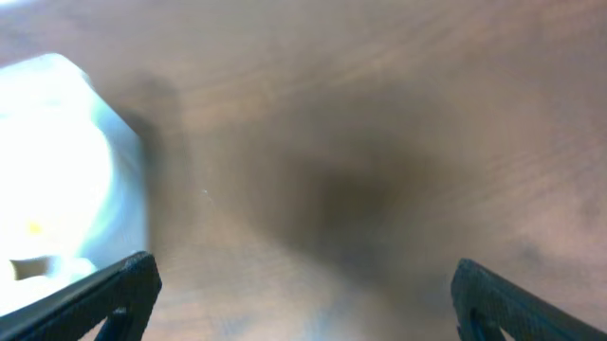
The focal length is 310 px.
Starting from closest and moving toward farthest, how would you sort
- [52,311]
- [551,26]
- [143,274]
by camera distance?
[52,311] → [143,274] → [551,26]

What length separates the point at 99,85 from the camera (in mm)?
356

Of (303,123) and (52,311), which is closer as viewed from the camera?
(52,311)

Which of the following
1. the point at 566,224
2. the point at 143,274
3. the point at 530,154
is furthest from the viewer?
the point at 530,154

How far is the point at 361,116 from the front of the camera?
11.41 inches

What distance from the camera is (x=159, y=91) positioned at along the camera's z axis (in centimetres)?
34.0

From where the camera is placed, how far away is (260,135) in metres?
0.30

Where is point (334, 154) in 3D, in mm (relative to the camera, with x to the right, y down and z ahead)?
(30, -13, 278)

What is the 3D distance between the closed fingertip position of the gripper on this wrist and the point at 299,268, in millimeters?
152

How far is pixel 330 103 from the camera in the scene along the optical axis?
0.30 meters

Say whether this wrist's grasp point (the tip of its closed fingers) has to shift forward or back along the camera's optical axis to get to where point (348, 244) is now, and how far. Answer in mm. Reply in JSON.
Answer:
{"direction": "forward", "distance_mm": 149}

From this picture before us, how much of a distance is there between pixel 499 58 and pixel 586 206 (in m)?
0.15

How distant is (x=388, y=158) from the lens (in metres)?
0.27

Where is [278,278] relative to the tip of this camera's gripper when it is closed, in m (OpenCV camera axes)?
(-0.017, 0.051, 0.145)

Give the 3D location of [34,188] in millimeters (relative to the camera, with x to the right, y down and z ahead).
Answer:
(-221, 16, 252)

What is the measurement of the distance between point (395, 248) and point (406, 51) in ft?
0.66

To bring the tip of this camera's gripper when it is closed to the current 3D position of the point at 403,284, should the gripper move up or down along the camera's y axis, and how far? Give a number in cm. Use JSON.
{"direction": "down", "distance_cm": 5.0}

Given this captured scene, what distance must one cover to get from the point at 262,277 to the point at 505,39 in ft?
1.06

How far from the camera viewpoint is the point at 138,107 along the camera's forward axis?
1.096 ft

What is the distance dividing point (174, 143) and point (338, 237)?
0.609 ft

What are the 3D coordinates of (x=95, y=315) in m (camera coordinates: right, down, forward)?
(-0.048, 0.034, 0.071)

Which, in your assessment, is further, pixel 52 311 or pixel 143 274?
pixel 143 274

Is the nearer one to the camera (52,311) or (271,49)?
(52,311)

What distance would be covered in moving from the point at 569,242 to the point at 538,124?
10.1 centimetres

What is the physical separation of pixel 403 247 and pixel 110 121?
0.27 metres

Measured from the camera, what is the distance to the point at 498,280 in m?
0.08

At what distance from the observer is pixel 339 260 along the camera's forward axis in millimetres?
239
